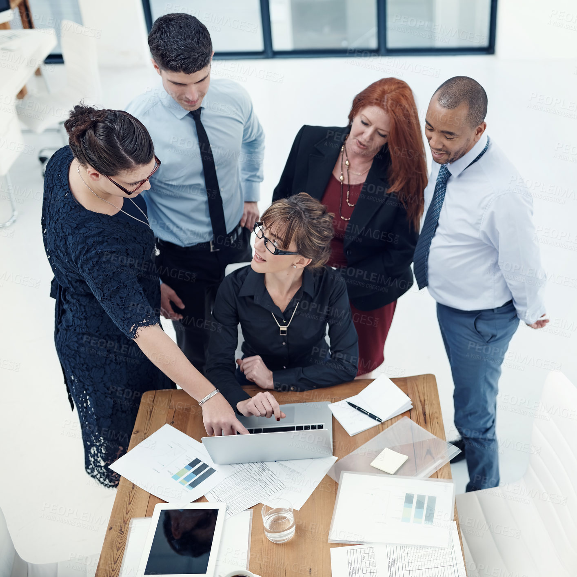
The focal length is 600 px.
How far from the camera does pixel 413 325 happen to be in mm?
3975

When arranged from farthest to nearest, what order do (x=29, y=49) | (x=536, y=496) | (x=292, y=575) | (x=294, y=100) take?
(x=294, y=100), (x=29, y=49), (x=536, y=496), (x=292, y=575)

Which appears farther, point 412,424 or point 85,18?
point 85,18

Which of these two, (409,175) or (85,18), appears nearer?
(409,175)

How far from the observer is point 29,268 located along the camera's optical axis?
4574 millimetres

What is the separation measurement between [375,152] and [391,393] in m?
1.03

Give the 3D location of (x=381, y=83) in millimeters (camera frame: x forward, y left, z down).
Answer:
(2443, -379, -836)

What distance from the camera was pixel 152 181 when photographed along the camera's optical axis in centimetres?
255

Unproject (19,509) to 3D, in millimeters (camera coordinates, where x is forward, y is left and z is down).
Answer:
(2875, 1292, 1060)

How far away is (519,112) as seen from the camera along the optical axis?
618 centimetres

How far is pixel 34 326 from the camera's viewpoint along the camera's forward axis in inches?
160

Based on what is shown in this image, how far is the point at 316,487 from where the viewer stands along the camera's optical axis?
1.85m

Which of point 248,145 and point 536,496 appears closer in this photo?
point 536,496

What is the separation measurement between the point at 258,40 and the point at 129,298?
268 inches

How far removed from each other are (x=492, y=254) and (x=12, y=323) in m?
3.24

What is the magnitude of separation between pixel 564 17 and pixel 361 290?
5714mm

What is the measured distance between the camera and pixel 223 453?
1.87 m

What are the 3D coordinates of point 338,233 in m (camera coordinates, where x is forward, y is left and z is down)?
(2.71, -0.23, -0.25)

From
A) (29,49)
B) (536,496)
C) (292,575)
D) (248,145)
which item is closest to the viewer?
(292,575)

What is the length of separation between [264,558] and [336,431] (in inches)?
20.0

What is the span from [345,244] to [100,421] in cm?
125

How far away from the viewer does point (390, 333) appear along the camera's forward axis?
3914 mm

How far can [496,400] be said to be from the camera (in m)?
2.93
